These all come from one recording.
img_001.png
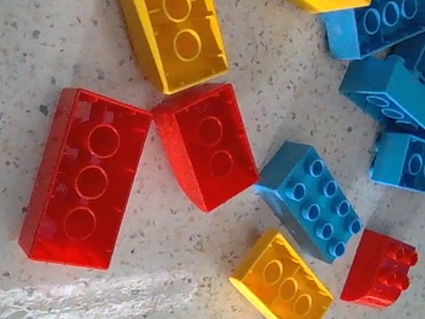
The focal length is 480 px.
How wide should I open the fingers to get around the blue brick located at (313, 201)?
0.036 m
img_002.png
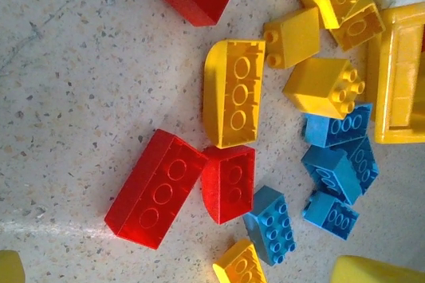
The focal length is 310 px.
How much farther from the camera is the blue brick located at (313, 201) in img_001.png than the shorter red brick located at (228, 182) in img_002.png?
0.040 m
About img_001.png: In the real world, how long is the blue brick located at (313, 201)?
0.066 m
